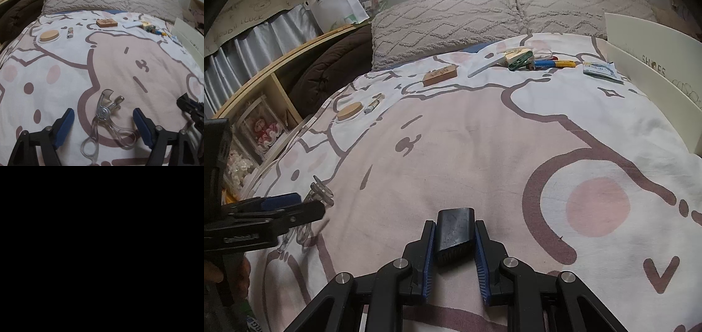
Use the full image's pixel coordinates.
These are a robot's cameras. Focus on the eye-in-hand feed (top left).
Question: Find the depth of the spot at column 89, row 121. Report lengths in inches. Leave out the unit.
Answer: 4.5

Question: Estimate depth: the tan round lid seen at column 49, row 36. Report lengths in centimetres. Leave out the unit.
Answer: 22.9

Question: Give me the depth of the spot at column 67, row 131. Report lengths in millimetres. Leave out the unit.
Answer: 85

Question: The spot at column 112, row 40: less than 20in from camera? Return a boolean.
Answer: true

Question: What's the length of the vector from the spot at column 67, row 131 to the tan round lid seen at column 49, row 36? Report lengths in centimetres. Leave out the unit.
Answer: 27.8

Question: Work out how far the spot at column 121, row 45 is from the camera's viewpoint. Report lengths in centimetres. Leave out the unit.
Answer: 22.5

